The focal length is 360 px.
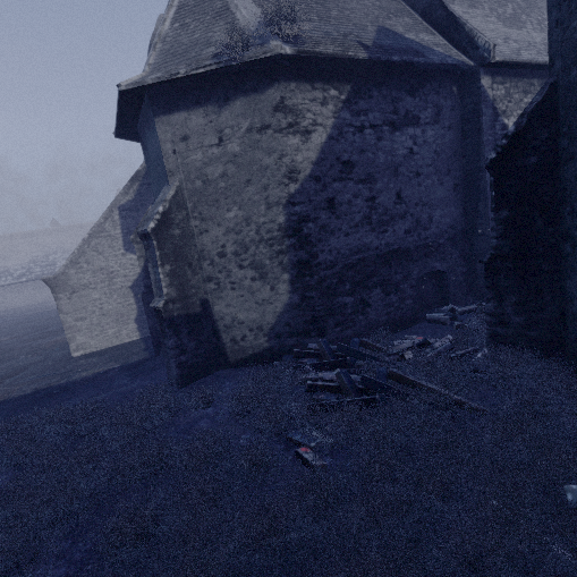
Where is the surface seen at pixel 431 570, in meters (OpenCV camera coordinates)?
(1.27, 2.51, 3.11)

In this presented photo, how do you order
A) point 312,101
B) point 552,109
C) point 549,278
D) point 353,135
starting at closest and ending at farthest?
1. point 552,109
2. point 549,278
3. point 312,101
4. point 353,135

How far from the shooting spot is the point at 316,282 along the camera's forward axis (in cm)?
909

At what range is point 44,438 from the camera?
737 cm

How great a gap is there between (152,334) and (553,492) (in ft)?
37.7

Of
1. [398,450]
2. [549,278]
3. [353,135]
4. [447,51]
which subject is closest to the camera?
[398,450]

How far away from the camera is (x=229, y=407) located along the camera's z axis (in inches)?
286

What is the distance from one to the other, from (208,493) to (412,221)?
8.74 meters

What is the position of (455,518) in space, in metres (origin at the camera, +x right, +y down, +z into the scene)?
(1.74, 2.41, 3.67)

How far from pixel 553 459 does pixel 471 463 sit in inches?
33.8

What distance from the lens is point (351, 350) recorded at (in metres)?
8.29

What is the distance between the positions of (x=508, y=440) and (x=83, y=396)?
1016 centimetres

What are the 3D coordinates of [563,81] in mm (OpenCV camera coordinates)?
(4250, -3186, 5705)

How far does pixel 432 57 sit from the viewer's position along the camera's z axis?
9.74 metres

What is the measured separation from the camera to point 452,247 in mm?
11462

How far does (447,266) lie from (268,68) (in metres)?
7.55

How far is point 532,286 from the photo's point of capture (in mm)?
6771

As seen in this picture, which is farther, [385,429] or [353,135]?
[353,135]

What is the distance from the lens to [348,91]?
9156 mm

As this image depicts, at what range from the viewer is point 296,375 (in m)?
8.07

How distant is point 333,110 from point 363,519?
28.1 ft

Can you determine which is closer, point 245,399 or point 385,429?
point 385,429

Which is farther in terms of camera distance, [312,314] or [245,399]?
[312,314]
